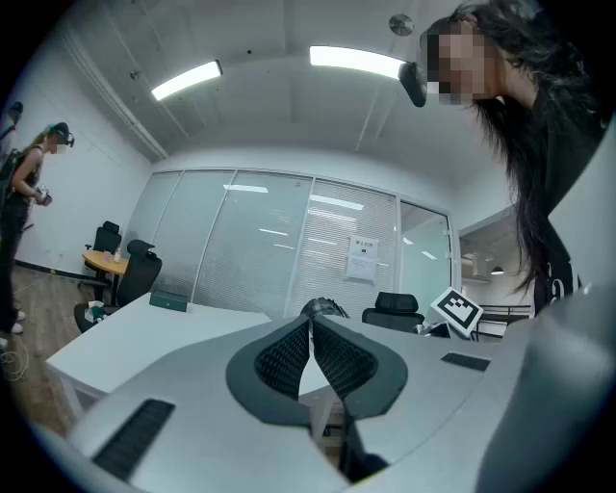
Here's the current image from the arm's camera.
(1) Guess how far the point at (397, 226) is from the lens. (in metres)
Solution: The point at (397, 226) sits about 1.552 metres away.
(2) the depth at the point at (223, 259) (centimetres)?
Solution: It's 145.4 centimetres away.
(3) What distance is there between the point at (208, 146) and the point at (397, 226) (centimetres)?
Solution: Straight line: 307.8 centimetres.
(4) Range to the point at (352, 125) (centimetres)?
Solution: 186.5 centimetres or so.
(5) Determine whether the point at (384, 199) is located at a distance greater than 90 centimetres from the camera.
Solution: yes
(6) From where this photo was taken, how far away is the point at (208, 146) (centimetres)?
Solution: It's 186.0 centimetres away.
